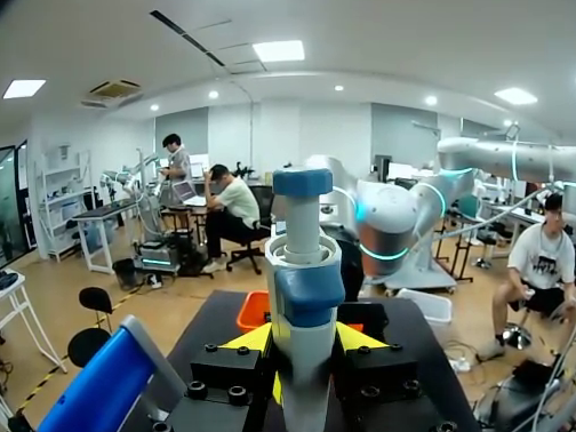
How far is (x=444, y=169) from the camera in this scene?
0.563 m

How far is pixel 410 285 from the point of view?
198.6 cm

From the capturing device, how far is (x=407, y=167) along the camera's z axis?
4.840 m

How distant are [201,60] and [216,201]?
2.051m

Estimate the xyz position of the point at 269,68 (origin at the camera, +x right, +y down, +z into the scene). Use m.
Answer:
(-0.317, -2.296, 3.247)

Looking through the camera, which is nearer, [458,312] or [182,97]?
[458,312]

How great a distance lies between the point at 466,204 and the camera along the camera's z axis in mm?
2113

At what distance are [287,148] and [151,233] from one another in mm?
3332

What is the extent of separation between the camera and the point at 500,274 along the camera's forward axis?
2.171 metres

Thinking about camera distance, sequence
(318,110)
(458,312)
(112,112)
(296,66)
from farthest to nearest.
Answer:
(318,110)
(112,112)
(296,66)
(458,312)

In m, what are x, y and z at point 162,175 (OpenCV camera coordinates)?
(-1.659, -0.559, 2.890)

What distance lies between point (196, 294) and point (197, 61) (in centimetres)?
291.6

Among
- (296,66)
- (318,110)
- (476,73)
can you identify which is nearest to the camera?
(476,73)

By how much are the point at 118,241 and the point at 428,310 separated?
14.690ft

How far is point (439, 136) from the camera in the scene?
78.83 inches

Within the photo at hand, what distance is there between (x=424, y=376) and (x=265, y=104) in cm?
526.9

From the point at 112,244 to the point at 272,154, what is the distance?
11.849ft

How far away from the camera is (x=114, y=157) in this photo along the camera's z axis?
14.148 feet

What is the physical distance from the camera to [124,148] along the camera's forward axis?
4.590 metres

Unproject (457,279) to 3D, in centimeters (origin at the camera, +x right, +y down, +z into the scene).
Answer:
(187.3, 67.4, 214.0)

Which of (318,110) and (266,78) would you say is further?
(318,110)

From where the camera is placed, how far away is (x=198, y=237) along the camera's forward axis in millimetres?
3017

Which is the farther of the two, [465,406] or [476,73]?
[476,73]
